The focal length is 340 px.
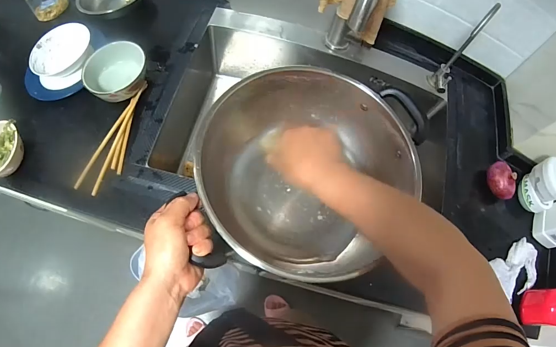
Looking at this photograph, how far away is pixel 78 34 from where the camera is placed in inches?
22.90

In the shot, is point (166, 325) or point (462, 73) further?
point (462, 73)

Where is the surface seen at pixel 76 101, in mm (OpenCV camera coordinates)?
(-385, -158, 577)

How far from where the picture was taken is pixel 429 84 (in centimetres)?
69.0

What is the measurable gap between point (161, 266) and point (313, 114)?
0.32 m

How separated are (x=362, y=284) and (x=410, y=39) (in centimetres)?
55.3

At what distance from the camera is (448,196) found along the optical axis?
61.5 centimetres

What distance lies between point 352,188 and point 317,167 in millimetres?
52

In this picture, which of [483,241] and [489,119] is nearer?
[483,241]

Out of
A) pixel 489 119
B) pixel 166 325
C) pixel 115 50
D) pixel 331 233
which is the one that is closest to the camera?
pixel 166 325

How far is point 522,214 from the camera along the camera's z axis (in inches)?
25.17

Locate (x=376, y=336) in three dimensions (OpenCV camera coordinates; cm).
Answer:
(37.7, 57.2, 110.3)

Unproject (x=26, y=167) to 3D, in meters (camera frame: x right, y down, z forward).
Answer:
(-0.484, -0.032, 0.534)

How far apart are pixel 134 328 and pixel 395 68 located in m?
0.70

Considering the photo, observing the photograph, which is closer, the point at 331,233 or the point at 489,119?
the point at 331,233

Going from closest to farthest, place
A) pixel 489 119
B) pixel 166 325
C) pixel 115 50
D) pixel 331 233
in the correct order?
pixel 166 325
pixel 331 233
pixel 115 50
pixel 489 119

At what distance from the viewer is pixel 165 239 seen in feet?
0.99

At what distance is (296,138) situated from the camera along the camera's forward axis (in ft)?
1.40

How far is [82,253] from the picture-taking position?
1229 millimetres

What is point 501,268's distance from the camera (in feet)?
1.83

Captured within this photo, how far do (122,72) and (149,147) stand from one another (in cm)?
15.8

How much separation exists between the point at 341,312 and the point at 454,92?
3.137 ft

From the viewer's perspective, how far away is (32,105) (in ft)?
1.88
